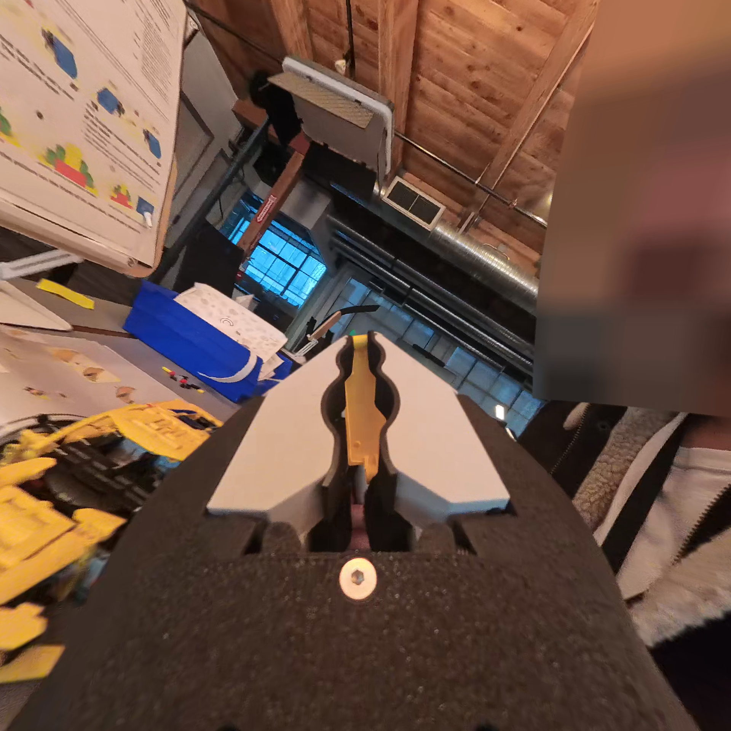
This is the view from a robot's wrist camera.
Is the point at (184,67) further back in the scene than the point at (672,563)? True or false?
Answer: true
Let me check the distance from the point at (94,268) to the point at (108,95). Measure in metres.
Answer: 4.359 m
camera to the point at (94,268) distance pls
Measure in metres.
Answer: 3.595 m
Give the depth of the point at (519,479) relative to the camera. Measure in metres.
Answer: 0.070 m
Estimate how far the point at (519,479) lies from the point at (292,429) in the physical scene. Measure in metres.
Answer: 0.057 m
